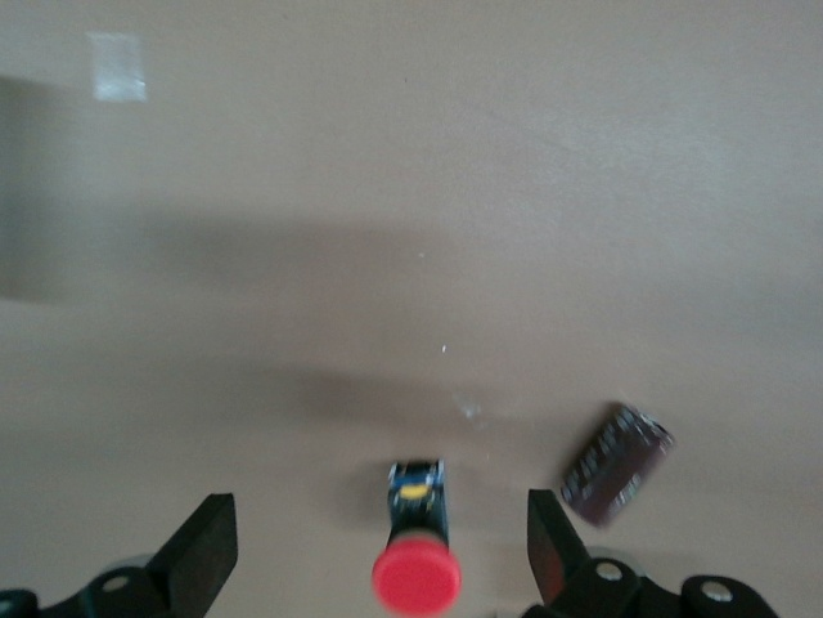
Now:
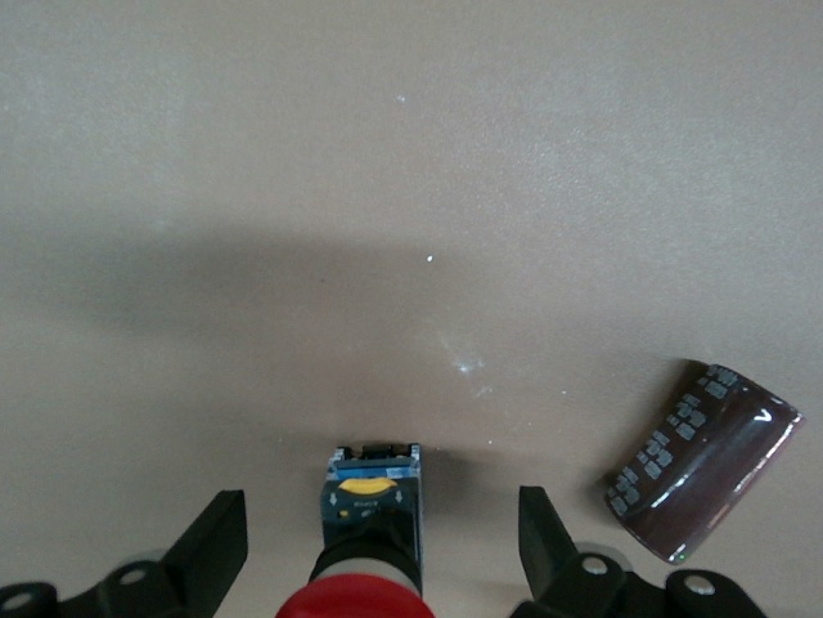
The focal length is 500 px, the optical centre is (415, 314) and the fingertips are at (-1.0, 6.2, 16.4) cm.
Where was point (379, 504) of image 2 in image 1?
[422, 501]
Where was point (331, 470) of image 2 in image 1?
[391, 480]
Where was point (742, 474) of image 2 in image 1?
[639, 477]
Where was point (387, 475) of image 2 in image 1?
[425, 483]
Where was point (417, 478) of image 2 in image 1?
[443, 484]
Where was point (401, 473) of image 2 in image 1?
[433, 480]
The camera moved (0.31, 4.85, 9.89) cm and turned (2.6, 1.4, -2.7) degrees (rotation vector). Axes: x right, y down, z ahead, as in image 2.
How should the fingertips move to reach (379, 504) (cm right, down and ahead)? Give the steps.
In image 1: (422, 501)
Lens distortion: small
With the camera's turn undone = (422, 501) rotated by (-2.6, -1.4, 2.7) degrees = (400, 527)
Shift in y = 527 - 504 = 23 px
Pixels from centre = 527 - 314 = 213 px
Depth = (focal length * move down - pixels from centre * move ahead) / shift = (500 * 4.85 - 213 * 9.89) / 23 = (2425 - 2106.57) / 23 = 318.43 / 23 = 13.8 cm
Right of the camera = (x - centre x) * depth / focal length = (379 - 415) * 13.8 / 500 = -1.0 cm
Down from the camera = (y - centre y) * depth / focal length = (504 - 314) * 13.8 / 500 = 5.2 cm
From the fingertips = (right, down, depth) - fingertips = (-1.0, 5.2, 13.8) - (-1.0, 6.2, 16.4) = (0.0, -1.0, -2.6) cm
Would closing now pinch that exact spot? maybe
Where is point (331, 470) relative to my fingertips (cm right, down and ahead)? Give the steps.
In image 1: (391, 480)
Lens distortion: small
With the camera's turn undone = (391, 480) rotated by (-2.6, -1.4, 2.7) degrees = (370, 504)
Shift in x = 370 - 331 = 39 px
Pixels from centre = 370 - 415 = -45 px
Depth = (focal length * move right - pixels from centre * move ahead) / shift = (500 * 0.31 - (-45) * 9.89) / 39 = (155 - (-445.05)) / 39 = 600.05 / 39 = 15.4 cm
Right of the camera = (x - centre x) * depth / focal length = (331 - 415) * 15.4 / 500 = -2.6 cm
Down from the camera = (y - centre y) * depth / focal length = (470 - 314) * 15.4 / 500 = 4.8 cm
From the fingertips = (right, down, depth) - fingertips = (-2.6, 4.8, 15.4) - (-1.0, 6.2, 16.4) = (-1.6, -1.4, -1.0) cm
Would closing now pinch that exact spot? maybe
